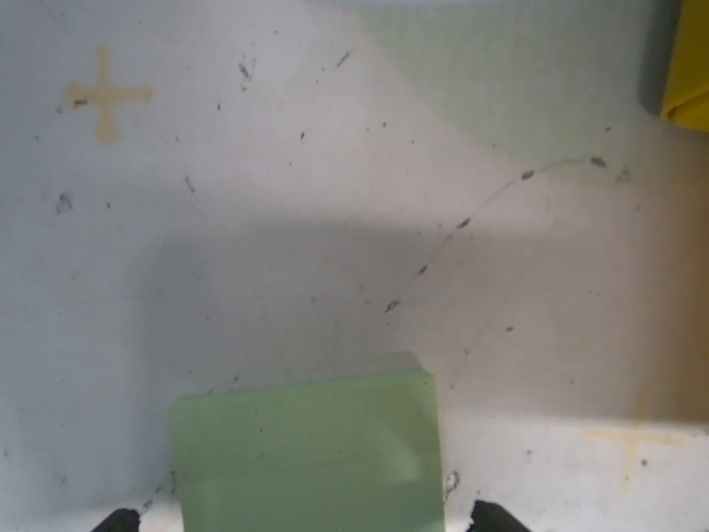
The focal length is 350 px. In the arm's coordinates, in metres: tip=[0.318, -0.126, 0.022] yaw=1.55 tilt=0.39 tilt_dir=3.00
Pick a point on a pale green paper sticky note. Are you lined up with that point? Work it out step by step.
Pale green paper sticky note: at (307, 469)
Going straight down, the gripper lands at: (303, 486)
Gap right in the image ≈ 0.001 m
Gap up in the image ≈ 0.005 m
Image right, in the arm's axes = (cos(yaw), sin(yaw)) = (cos(1.55), sin(1.55)) = (0.021, 1.000)
Image up, in the arm's axes = (-sin(yaw), cos(yaw)) = (-1.000, 0.021)
Move = gap right · image right + gap up · image up = 0.001 · (0.021, 1.000) + 0.005 · (-1.000, 0.021) = (-0.005, 0.001) m
New position = tip + move = (0.318, -0.126) + (-0.005, 0.001) = (0.313, -0.125) m
Length of the move = √((-0.005)² + 0.001²) = 0.005 m
Lined up (within 0.02 m)? 0.005 < 0.02, so yes
